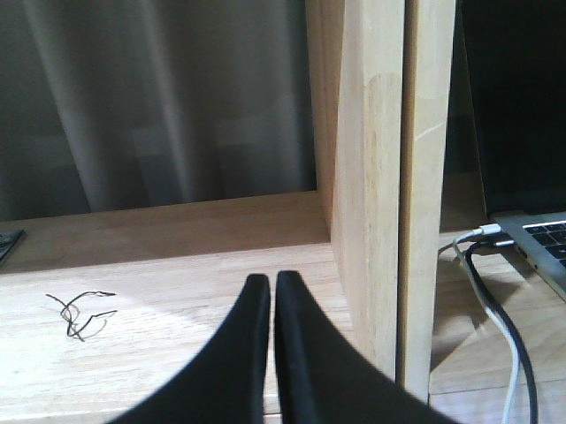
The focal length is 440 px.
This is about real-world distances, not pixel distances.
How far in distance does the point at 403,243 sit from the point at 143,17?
44.7 centimetres

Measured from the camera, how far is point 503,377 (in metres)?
0.299

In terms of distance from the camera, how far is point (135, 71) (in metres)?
0.573

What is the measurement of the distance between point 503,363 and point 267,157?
410 mm

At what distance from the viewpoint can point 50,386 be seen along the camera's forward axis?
31.3 cm

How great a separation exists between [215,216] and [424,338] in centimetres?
30.6

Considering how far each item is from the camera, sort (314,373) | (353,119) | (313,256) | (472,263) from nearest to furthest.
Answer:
1. (314,373)
2. (353,119)
3. (472,263)
4. (313,256)

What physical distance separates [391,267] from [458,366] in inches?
4.35

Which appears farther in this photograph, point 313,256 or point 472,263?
point 313,256

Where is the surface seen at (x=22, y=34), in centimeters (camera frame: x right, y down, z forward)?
(-31.3, -19.9, 55.4)

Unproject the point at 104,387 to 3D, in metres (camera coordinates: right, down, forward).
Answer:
(-0.116, 0.135, 0.307)

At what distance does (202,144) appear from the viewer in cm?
62.4

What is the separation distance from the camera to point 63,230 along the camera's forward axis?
0.540 meters

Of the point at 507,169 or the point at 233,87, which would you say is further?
the point at 233,87

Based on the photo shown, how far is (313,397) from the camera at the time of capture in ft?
0.209

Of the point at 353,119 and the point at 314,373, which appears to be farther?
the point at 353,119

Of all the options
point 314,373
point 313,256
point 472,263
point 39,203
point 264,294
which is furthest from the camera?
point 39,203

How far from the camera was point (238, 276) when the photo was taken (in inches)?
16.05

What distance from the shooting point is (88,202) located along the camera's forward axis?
629mm

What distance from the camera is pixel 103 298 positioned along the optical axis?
0.400 meters

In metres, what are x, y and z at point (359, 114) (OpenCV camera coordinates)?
(0.045, -0.041, 0.226)

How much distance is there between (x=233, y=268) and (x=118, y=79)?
316 millimetres

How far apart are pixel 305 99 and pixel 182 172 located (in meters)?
0.204
